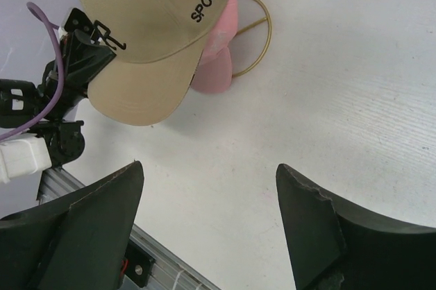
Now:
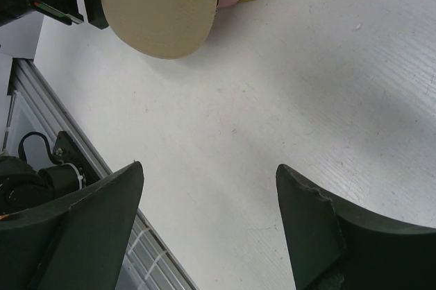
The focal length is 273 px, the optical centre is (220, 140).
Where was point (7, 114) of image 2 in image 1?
hidden
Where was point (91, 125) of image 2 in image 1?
hidden
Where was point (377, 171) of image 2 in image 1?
[321, 166]
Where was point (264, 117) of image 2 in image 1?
[249, 156]
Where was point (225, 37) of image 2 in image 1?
[214, 115]
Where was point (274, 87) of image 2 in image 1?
[251, 136]
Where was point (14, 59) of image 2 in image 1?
[42, 169]
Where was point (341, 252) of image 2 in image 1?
on the gripper
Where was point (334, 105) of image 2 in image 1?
[287, 137]
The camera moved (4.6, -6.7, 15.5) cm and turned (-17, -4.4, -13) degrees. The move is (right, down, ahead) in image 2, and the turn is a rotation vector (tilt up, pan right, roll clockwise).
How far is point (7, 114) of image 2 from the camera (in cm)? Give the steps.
In image 1: hidden, so can't triangulate
Depth by eye ≈ 65.5 cm
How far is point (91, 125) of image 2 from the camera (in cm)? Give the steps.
In image 1: hidden, so can't triangulate
Depth by eye ≈ 46.4 cm
